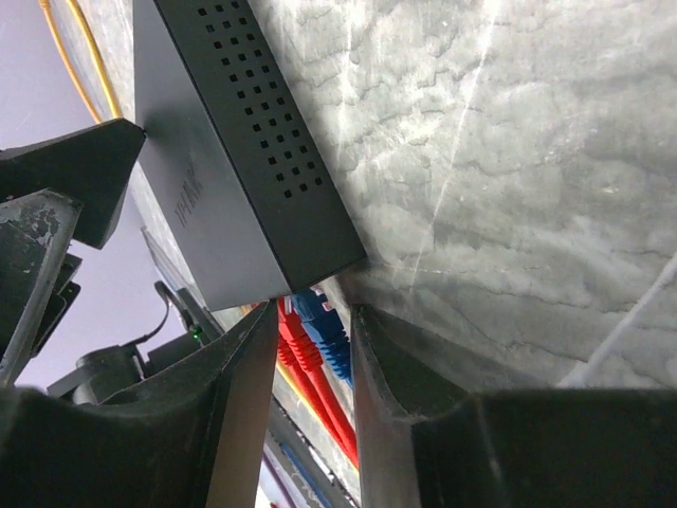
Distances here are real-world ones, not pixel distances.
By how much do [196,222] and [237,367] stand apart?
112mm

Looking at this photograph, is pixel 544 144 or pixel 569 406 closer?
pixel 569 406

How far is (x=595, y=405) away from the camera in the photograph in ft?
0.108

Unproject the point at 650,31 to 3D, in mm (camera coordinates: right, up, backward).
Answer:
(36, 26, -53)

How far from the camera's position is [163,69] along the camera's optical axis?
138 millimetres

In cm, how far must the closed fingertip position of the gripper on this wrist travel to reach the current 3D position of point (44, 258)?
9.4

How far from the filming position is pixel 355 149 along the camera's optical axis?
0.377 feet

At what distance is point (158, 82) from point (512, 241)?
0.124 meters

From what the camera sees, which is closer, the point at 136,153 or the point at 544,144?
the point at 544,144

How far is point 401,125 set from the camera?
97 mm

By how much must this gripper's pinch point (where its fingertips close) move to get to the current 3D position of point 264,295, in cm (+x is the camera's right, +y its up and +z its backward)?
(-1.5, 0.5, 0.5)

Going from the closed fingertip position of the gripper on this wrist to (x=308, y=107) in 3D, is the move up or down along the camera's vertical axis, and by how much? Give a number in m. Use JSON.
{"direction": "up", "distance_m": 0.058}

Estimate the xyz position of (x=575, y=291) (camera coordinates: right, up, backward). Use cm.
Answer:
(4.0, -0.6, -7.7)

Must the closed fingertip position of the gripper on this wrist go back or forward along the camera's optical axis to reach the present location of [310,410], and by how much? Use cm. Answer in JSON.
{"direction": "forward", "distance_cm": 12.1}

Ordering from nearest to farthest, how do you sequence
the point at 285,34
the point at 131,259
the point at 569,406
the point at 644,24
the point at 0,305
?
the point at 569,406
the point at 644,24
the point at 285,34
the point at 0,305
the point at 131,259

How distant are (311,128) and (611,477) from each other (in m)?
0.114

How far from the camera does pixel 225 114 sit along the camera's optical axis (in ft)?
0.401

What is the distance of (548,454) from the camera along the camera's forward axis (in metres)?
0.031

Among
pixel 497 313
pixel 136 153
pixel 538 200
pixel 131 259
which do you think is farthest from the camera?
pixel 131 259

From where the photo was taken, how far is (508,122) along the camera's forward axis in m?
0.074

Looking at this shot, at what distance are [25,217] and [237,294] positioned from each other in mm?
75

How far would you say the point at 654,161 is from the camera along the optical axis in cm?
5.8

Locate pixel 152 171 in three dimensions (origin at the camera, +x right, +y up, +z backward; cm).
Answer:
(-9.2, 4.0, -22.4)

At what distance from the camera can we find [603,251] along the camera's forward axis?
7.0 cm

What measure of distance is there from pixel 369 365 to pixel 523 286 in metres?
0.033

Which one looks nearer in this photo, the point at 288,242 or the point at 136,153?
the point at 288,242

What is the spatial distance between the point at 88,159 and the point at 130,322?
0.585 m
